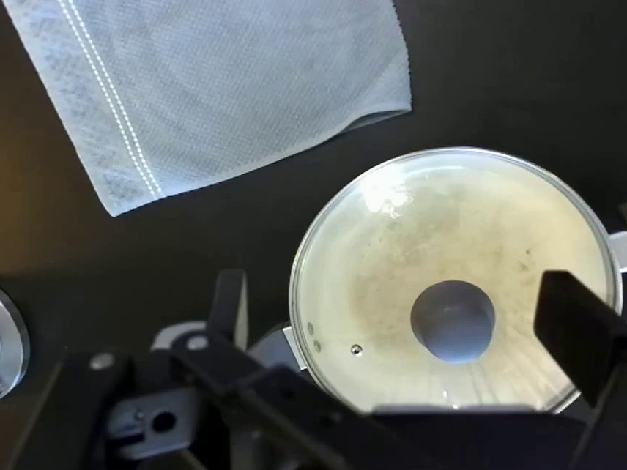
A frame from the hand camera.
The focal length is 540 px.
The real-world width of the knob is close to 6.4 cm.
